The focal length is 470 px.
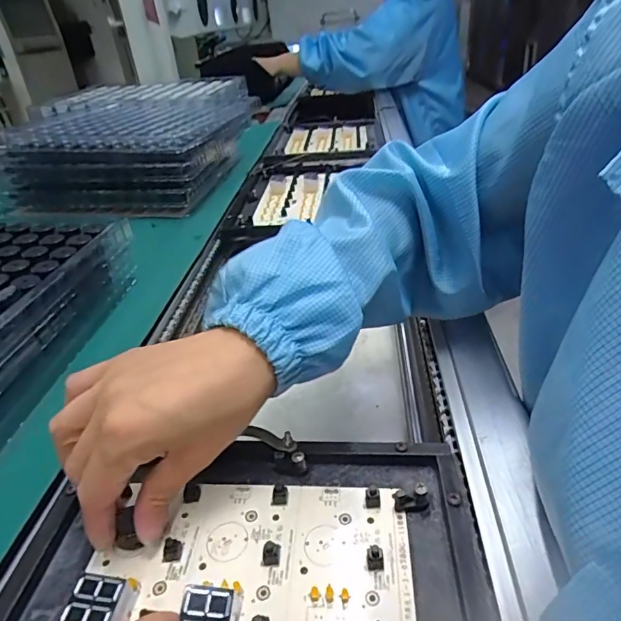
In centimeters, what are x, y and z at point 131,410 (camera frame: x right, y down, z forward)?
(-8.2, 4.6, 21.3)

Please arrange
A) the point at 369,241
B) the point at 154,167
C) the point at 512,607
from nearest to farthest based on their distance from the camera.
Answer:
1. the point at 512,607
2. the point at 369,241
3. the point at 154,167

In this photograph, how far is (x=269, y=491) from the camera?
0.28m

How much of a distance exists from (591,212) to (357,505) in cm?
20.0

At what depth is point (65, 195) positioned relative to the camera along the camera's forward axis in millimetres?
641

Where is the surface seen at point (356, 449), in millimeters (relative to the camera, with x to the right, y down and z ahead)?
(28, 86, 289)

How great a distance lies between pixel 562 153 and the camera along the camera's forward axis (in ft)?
0.76

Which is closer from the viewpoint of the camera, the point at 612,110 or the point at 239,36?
the point at 612,110

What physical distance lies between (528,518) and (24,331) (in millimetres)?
342

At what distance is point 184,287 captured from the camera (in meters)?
0.49

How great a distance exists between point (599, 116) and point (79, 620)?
0.33 meters

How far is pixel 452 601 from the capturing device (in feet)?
0.72

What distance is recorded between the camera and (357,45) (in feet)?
4.24

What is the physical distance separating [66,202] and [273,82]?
1.06 meters

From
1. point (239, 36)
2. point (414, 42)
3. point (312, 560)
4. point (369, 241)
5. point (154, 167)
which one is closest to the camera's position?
point (312, 560)

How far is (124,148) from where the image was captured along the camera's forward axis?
60.8cm

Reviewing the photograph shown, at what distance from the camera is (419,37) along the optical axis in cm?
134.6

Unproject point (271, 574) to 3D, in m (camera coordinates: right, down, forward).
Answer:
(-0.020, 0.133, 0.235)

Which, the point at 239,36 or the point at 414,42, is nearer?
the point at 414,42

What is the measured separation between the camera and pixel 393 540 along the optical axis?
24.5 cm

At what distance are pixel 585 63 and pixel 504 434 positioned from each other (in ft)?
0.67

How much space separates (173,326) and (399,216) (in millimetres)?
240
